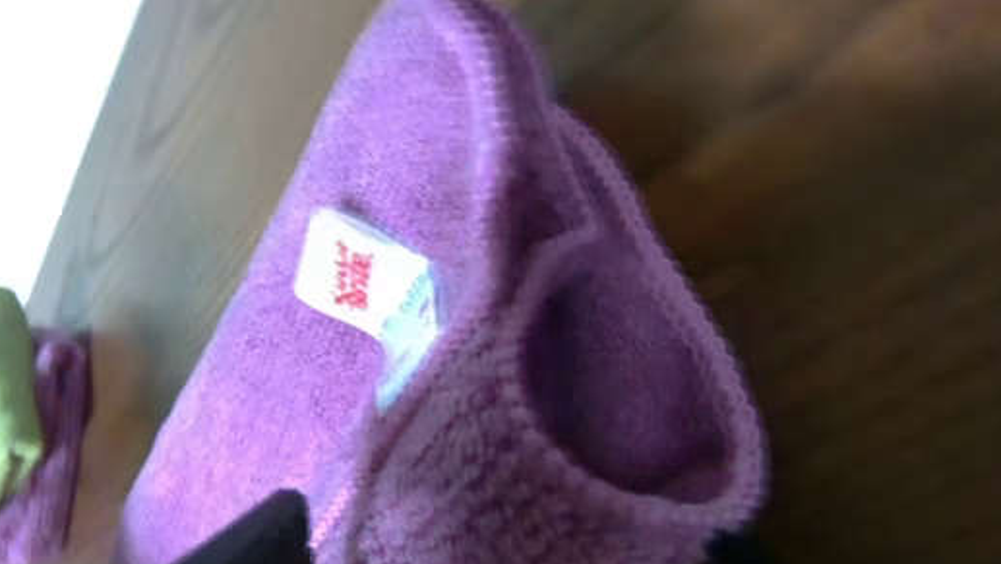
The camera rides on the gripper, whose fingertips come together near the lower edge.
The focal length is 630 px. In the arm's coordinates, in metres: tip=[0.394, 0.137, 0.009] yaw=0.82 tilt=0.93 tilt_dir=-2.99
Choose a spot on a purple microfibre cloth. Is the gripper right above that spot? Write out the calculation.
Purple microfibre cloth: pixel (24, 537)
Where the gripper would land: (583, 520)
Gap right in the image ≈ -0.385 m
Gap up in the image ≈ -0.073 m
Image right, in the arm's axes = (cos(yaw), sin(yaw)) = (cos(0.82), sin(0.82)) = (0.682, 0.731)
Image up, in the arm's axes = (-sin(yaw), cos(yaw)) = (-0.731, 0.682)
Move = gap right · image right + gap up · image up = -0.385 · (0.682, 0.731) + (-0.073) · (-0.731, 0.682) = (-0.209, -0.331) m
Target = tip + move = (0.394, 0.137) + (-0.209, -0.331) = (0.185, -0.194) m
Length of the move = √((-0.209)² + (-0.331)²) = 0.391 m
Lined up (within 0.02 m)? 0.391 ≥ 0.02, so no
